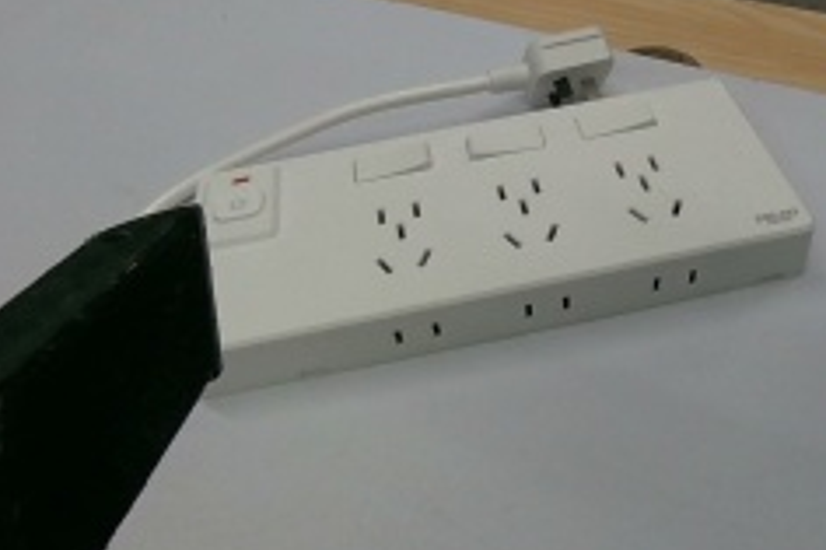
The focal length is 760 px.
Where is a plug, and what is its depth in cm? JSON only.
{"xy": [565, 57], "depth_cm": 31.8}
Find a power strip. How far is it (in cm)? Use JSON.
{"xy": [449, 239], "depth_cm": 26.1}
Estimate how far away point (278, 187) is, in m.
0.287
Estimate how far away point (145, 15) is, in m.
0.443
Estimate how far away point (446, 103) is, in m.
0.358
